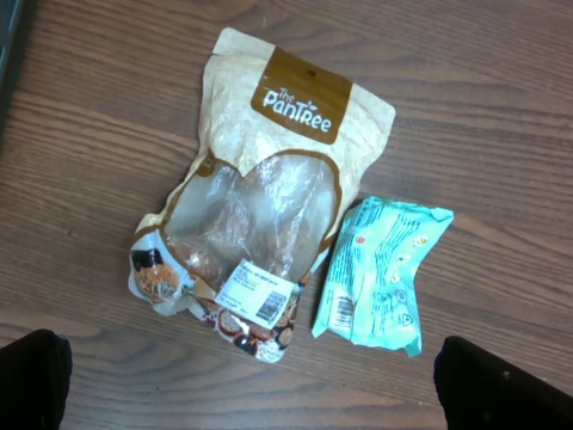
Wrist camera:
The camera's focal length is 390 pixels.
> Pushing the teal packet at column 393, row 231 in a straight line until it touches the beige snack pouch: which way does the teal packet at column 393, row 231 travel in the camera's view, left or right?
left
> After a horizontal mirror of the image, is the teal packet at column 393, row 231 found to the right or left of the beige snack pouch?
left
